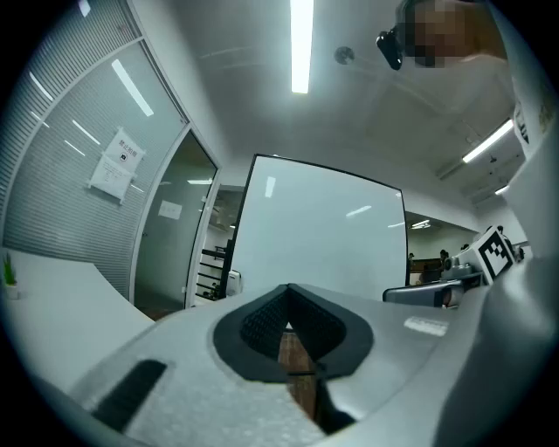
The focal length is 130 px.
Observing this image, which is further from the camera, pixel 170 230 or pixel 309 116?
pixel 309 116

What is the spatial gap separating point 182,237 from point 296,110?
2592 millimetres

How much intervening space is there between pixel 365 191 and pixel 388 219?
0.851 ft

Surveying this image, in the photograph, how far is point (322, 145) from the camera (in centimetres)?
228.8

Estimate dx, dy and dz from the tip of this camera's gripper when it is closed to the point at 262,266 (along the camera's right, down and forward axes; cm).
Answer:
(-10.6, 17.4, 53.8)

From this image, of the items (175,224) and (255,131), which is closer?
(175,224)

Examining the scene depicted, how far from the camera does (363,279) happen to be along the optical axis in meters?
0.68

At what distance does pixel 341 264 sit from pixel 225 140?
2.48 m

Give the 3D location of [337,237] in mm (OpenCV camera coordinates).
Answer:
(318, 90, 716)

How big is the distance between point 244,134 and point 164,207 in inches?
75.19

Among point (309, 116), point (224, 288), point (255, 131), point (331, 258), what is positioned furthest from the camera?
point (255, 131)

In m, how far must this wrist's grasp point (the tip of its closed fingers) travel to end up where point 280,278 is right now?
0.58

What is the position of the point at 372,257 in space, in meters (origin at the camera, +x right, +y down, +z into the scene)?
(0.562, 0.223, 0.709)

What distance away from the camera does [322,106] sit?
1.70 m

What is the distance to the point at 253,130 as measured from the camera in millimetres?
2128

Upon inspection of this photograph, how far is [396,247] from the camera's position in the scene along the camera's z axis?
2.427ft

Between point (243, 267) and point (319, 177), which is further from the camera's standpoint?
point (319, 177)

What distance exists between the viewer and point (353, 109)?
162.2 cm

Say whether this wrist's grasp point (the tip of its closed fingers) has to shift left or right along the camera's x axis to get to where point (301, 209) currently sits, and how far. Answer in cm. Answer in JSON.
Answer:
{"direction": "right", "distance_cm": 10.5}

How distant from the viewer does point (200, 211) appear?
5.954 feet

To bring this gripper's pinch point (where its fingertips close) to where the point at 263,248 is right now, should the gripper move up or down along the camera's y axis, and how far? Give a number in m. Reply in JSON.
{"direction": "down", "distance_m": 0.083}

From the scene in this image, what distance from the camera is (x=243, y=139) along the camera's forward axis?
89.34 inches

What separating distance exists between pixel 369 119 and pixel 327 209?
2.32 meters

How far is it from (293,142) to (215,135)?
1.41 metres

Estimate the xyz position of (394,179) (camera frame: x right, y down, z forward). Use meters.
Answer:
(2.436, -0.929, 2.269)

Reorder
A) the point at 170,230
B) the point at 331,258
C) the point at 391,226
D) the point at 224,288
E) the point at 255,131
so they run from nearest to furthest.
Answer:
the point at 224,288
the point at 331,258
the point at 391,226
the point at 170,230
the point at 255,131

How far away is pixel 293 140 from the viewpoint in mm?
2259
